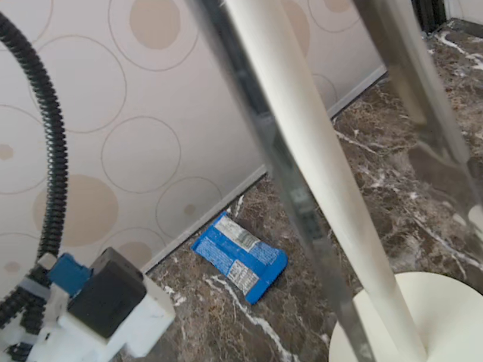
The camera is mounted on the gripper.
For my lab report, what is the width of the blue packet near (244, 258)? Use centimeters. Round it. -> Looks like 5 centimeters.
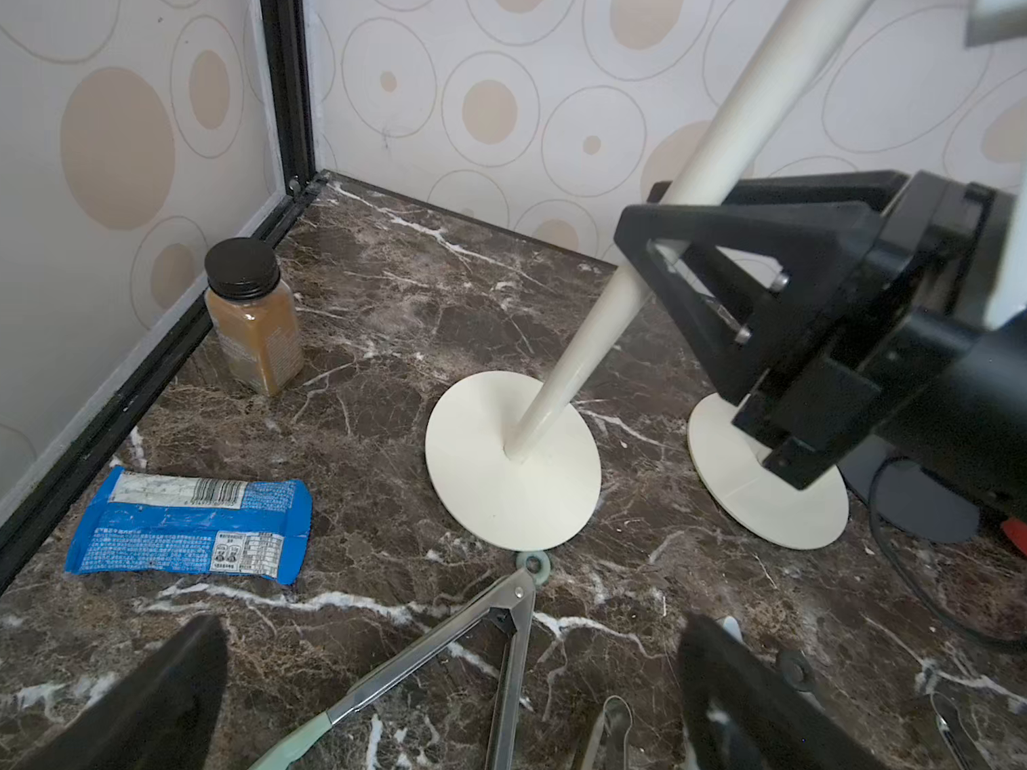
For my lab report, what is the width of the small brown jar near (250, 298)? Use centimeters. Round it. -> Looks like 5 centimeters.
